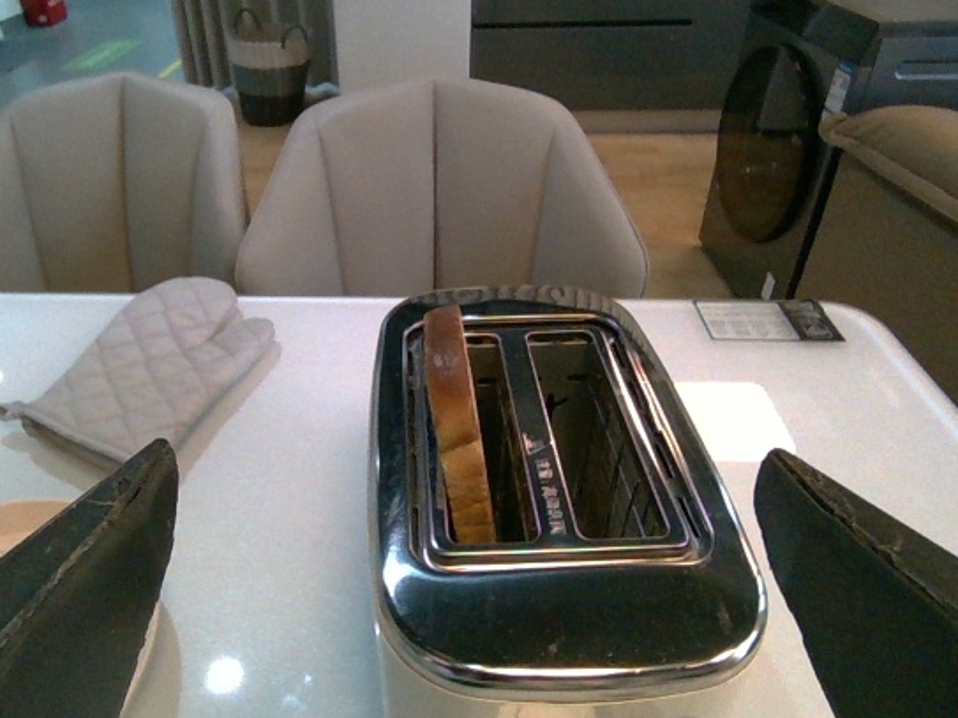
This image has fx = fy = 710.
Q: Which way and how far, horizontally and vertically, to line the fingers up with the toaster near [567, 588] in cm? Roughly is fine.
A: right: 5 and down: 15
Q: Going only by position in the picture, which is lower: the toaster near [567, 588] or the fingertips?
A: the toaster near [567, 588]
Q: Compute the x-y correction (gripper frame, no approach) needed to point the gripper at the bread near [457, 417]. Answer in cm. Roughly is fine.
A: right: 1 and down: 12
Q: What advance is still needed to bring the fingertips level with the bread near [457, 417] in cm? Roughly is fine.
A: 16
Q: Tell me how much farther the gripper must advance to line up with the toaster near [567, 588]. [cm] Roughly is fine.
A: 10
